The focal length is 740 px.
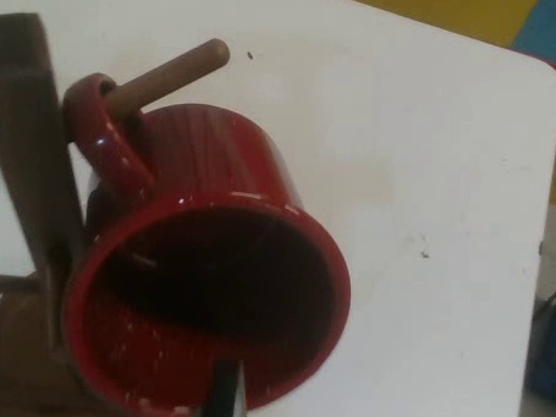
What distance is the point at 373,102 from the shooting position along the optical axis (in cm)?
63.8

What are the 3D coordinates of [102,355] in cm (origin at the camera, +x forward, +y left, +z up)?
(27.3, 6.5, -5.5)

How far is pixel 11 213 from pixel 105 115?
32.4 centimetres

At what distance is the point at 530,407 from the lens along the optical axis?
1.103 m

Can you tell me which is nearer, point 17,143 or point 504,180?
point 17,143

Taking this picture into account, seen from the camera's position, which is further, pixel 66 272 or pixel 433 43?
pixel 433 43

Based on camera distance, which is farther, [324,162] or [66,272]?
[324,162]

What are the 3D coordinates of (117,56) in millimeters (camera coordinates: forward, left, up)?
(622, 133, 126)

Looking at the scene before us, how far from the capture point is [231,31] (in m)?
0.654

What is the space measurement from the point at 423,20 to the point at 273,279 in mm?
783

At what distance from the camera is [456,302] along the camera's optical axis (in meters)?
0.554

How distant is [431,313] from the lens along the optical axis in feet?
1.793

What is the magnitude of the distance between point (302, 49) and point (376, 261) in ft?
0.687

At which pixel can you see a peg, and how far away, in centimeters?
(166, 77), 24.8 centimeters

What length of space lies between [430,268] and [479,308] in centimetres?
4.7

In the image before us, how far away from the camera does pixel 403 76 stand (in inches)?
25.86

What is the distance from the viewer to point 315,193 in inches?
23.06

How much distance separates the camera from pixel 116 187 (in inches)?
9.80
